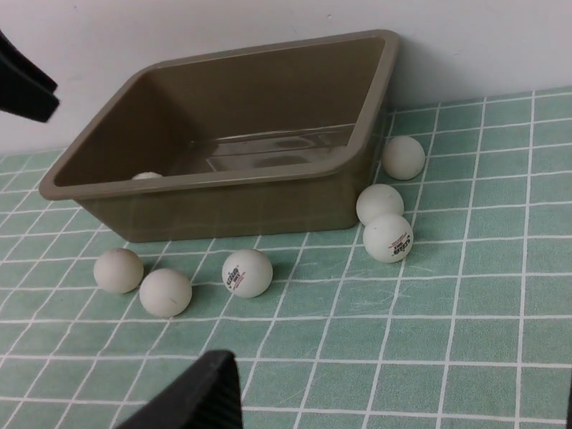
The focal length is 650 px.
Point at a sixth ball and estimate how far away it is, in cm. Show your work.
Pixel: (403, 157)
Opposite edges: (400, 180), (406, 135)
Apparent size = √((406 − 400)² + (180 − 135)²) = 45 px
True size ≈ 4.1 cm
Distance from the camera = focal length × true size / apparent size = 650 × 4.1 / 45 = 59.2 cm
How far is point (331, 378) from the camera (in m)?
0.460
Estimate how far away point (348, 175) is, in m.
0.516
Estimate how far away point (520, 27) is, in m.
0.626
